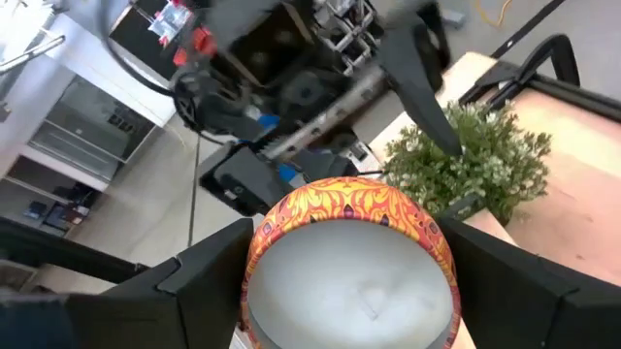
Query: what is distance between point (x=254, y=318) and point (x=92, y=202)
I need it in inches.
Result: 254.3 inches
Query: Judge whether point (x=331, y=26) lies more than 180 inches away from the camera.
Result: no
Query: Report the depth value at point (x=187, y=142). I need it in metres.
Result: 4.837 metres
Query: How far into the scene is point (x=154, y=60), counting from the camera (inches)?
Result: 160.2 inches
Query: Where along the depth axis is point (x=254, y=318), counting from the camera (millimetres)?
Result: 87 millimetres
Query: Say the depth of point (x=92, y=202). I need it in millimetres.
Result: 5341 millimetres
